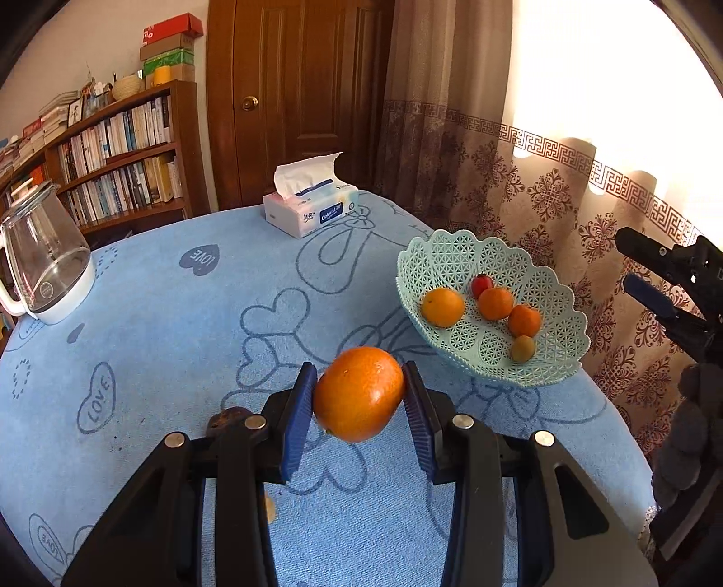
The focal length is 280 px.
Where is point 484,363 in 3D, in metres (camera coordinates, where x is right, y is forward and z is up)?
(0.120, 0.243, -0.063)

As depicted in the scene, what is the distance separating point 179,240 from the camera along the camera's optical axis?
0.37 meters

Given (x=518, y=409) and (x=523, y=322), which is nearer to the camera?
(x=518, y=409)

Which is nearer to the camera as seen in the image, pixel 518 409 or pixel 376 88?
pixel 518 409

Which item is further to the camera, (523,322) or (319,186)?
(319,186)

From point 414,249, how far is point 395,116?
2.805 ft

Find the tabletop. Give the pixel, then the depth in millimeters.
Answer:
[181,325], 251 millimeters

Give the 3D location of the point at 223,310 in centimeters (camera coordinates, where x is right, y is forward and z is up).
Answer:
(-14.5, 27.2, -1.4)

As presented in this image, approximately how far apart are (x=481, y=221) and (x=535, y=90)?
447mm

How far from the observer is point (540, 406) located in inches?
8.02

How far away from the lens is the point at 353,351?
110 mm

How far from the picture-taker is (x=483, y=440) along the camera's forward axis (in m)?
0.07

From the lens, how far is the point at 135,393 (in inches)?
7.26

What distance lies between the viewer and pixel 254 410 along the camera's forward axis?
0.20 metres

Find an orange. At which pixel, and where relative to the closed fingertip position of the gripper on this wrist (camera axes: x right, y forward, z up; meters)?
[359, 394], offset (0.001, -0.033, -0.001)

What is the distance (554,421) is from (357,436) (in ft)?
0.69

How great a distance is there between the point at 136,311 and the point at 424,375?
33.0cm

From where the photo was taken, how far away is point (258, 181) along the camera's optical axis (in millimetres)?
1192

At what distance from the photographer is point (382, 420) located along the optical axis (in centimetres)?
10.1
